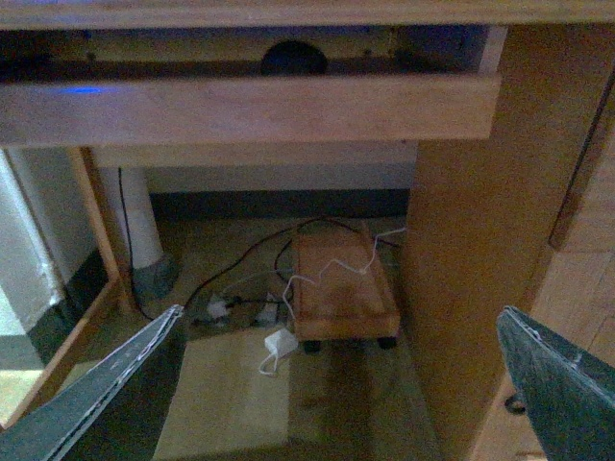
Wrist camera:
Distance of the point at (x=18, y=183) from the lens in cm?
Answer:
Approx. 78.9 cm.
Quick one: how much further out is the point at (x=17, y=294) than the point at (x=62, y=124) in cm?
Answer:
Approx. 50.7 cm.
What depth does the camera see the point at (x=575, y=120) at in cm?
Answer:
Approx. 35.3 cm.
